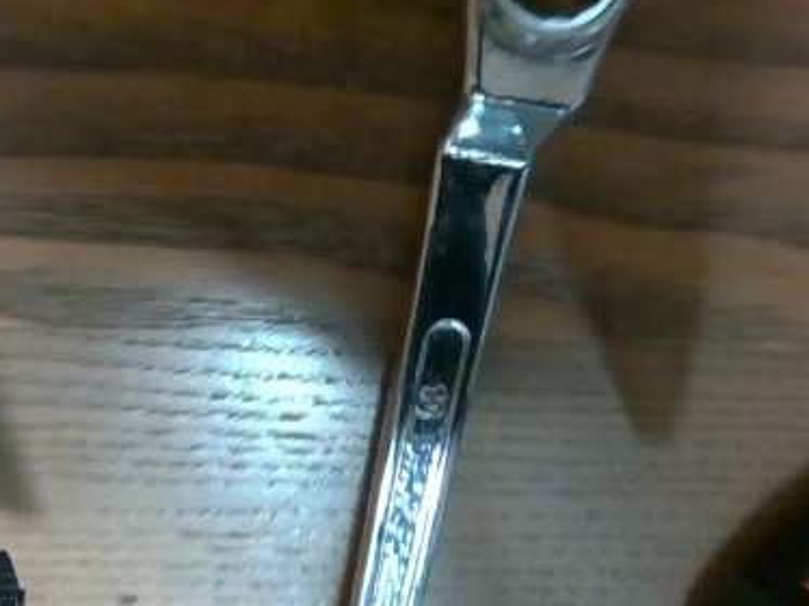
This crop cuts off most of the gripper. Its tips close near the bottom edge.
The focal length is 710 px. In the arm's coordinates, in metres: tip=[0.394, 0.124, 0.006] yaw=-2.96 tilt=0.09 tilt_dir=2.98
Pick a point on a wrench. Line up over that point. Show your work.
Wrench: at (533, 55)
Spot straight below the gripper: (355, 526)
Offset right in the picture ≈ 0.018 m
Offset up in the picture ≈ 0.068 m
Picture right, in the arm's axes = (cos(yaw), sin(yaw)) = (cos(-2.96), sin(-2.96)) = (-0.984, -0.181)
Picture up, in the arm's axes = (-sin(yaw), cos(yaw)) = (0.181, -0.984)
Move = offset right · picture right + offset up · picture up = 0.018 · (-0.984, -0.181) + 0.068 · (0.181, -0.984) = (-0.005, -0.070) m
New position = tip + move = (0.394, 0.124) + (-0.005, -0.070) = (0.389, 0.054) m
Distance to move = √((-0.005)² + (-0.070)²) = 0.070 m
Lined up before moving (within 0.02 m)? 0.070 ≥ 0.02, so no
